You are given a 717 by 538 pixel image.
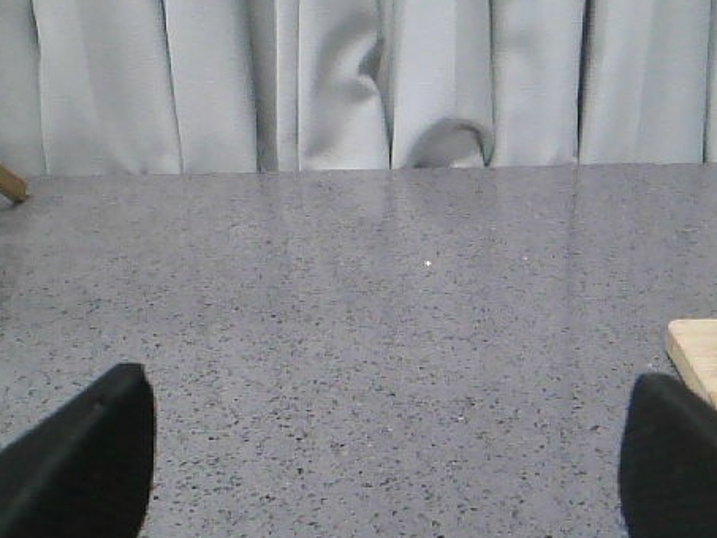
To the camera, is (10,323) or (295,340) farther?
(10,323)

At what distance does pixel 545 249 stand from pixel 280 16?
0.316m

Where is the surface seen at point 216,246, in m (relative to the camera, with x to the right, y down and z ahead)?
(-0.108, -0.018, 0.602)

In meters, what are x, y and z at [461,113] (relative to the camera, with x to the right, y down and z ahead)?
(0.094, -0.142, 0.701)

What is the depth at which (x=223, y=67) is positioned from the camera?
0.699 meters

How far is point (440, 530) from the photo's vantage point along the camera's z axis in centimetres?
34.3

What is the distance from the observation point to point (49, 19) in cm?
67.6

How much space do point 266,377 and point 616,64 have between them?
1.466ft

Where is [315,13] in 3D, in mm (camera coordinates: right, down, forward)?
(-38, -225, 673)

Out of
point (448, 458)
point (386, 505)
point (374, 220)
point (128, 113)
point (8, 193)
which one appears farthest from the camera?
point (128, 113)

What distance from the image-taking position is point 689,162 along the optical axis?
28.49 inches

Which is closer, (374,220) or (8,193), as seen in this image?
(374,220)

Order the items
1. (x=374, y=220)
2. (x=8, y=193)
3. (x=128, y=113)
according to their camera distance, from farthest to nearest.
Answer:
(x=128, y=113), (x=8, y=193), (x=374, y=220)

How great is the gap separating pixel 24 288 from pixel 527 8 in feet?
1.543

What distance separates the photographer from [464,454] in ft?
1.259

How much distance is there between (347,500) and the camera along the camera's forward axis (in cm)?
36.2

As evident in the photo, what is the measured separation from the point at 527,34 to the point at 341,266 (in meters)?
0.296

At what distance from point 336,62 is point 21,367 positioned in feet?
1.243

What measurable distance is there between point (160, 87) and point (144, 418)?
0.652 m

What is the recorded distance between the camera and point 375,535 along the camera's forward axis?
13.53 inches

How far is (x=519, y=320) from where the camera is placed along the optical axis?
0.488 metres

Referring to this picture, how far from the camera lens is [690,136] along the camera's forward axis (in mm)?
725
